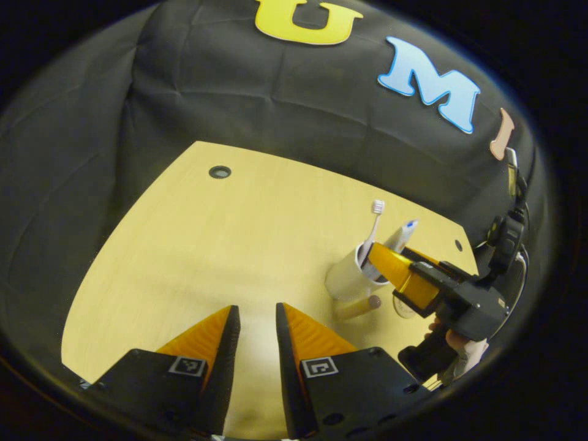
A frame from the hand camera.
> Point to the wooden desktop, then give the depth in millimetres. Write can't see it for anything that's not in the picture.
x=230, y=244, 358 millimeters
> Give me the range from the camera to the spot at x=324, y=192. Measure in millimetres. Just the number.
548
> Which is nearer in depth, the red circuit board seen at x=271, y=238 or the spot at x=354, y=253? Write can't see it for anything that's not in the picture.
can't see it
